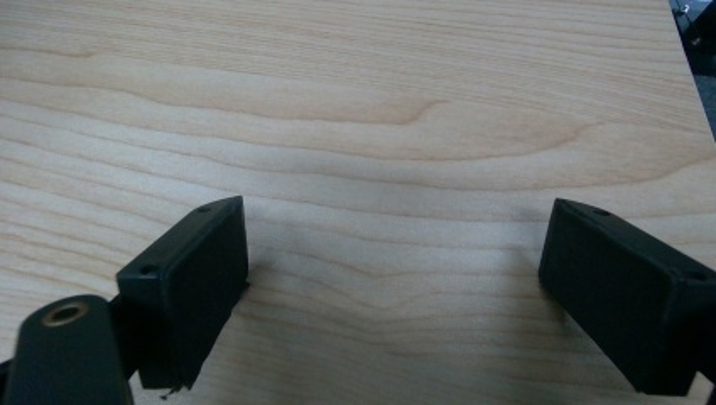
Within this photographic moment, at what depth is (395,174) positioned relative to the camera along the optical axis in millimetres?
117

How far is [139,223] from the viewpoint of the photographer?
10.9 cm

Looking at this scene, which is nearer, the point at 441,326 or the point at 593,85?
the point at 441,326

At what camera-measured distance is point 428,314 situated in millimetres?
97

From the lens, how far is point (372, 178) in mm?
116

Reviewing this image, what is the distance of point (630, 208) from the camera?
111mm

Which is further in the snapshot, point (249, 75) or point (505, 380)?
point (249, 75)

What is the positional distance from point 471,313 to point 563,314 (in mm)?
24

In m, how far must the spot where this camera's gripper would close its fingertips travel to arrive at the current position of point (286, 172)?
0.036

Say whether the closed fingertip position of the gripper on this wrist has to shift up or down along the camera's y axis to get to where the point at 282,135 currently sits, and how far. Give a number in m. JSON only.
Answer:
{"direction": "up", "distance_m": 0.029}

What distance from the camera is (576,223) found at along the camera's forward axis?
0.254ft

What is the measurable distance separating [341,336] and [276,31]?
0.121 meters

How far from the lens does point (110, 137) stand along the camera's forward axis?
4.88 inches

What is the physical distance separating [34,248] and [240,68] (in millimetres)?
88

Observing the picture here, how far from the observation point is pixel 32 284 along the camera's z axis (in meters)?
0.101

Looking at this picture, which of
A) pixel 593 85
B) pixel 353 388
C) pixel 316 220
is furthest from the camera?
pixel 593 85

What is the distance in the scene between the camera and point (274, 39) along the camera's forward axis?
0.481 ft

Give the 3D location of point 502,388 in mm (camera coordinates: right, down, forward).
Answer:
(35, 46, 89)

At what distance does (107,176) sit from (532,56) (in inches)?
6.20

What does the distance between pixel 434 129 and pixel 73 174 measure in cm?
11.9

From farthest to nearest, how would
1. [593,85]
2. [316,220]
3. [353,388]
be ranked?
[593,85], [316,220], [353,388]

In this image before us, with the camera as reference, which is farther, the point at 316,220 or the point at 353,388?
the point at 316,220

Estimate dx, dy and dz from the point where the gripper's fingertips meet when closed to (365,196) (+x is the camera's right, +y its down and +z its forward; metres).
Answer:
(-0.006, -0.008, 0.001)

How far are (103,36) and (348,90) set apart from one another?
4.12 inches

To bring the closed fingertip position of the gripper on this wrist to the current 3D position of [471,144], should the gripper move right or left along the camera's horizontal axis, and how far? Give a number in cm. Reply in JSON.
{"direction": "right", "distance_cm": 2.9}

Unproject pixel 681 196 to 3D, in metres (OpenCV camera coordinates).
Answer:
(0.101, -0.002, 0.113)

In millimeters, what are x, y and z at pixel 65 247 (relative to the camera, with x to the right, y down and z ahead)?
(-85, 13, 106)
